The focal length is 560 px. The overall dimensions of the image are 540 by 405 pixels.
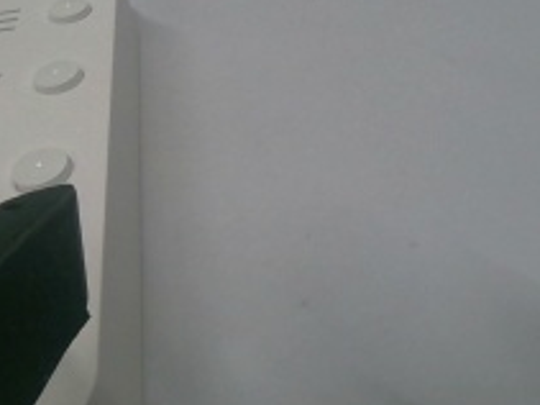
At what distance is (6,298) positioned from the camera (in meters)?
0.070

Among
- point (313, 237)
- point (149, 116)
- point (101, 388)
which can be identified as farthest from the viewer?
point (149, 116)

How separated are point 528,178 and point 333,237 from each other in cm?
6.6

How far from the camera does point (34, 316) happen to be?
77mm

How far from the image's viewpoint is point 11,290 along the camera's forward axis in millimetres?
71

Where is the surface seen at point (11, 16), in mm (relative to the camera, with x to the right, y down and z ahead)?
(-94, -67, 197)

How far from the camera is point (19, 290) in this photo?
0.073 m

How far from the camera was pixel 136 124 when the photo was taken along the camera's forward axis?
0.194 m

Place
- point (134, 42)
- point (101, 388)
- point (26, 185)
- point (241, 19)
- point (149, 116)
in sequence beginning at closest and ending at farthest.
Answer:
point (101, 388) → point (26, 185) → point (149, 116) → point (134, 42) → point (241, 19)

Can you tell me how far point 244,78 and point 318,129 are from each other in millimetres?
42

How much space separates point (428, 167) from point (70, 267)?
0.125 meters

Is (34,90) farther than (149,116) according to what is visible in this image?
No

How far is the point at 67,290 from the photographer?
8.6cm

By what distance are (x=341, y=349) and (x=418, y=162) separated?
0.072 meters

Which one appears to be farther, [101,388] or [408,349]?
[408,349]

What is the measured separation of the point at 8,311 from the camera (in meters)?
0.071

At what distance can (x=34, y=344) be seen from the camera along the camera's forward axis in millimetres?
77

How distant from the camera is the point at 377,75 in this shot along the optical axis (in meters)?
0.215

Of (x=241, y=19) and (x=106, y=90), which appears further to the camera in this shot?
(x=241, y=19)

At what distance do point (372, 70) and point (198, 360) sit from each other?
0.133 metres

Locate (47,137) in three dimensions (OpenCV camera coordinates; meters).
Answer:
(-0.061, -0.018, 0.151)

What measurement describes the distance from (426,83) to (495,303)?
0.317ft

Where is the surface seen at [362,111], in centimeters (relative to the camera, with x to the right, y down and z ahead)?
(3.3, -3.3, 20.0)
